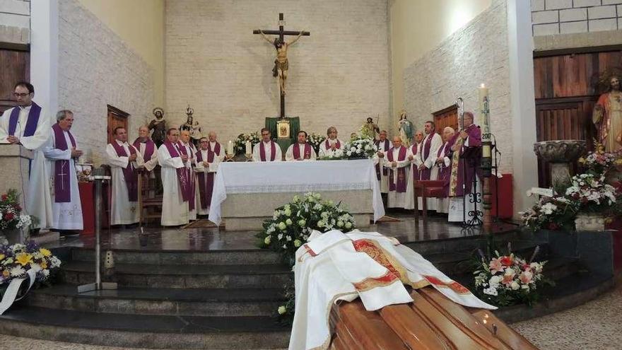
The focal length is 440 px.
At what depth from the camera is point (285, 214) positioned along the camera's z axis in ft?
13.8

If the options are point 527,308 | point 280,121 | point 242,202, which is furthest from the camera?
point 280,121

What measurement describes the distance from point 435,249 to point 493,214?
3270 mm

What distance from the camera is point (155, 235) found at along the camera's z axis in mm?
6277

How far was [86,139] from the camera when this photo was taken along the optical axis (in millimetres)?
7949

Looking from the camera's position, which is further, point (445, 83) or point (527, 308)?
point (445, 83)

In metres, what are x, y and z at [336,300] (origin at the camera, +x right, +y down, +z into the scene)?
(0.09, 0.46, 1.60)

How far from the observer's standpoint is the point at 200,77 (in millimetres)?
12484

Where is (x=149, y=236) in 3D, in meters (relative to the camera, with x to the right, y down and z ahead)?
(-2.23, 0.85, 6.08)

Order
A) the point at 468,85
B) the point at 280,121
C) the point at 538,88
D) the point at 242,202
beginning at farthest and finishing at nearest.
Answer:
the point at 280,121
the point at 468,85
the point at 538,88
the point at 242,202

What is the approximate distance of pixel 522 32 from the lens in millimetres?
7344

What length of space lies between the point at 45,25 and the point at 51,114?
4.61ft

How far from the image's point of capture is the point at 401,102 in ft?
40.4

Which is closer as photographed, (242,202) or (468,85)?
(242,202)

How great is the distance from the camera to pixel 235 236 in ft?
18.9

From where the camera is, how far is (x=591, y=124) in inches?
291

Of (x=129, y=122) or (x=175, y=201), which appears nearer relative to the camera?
(x=175, y=201)

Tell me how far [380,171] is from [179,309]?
7087 millimetres

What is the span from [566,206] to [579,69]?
346 cm

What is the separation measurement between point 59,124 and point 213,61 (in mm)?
6741

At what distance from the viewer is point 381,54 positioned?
42.7 feet

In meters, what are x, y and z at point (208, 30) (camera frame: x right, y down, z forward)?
(-2.94, -4.14, 12.55)

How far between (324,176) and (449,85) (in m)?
4.82
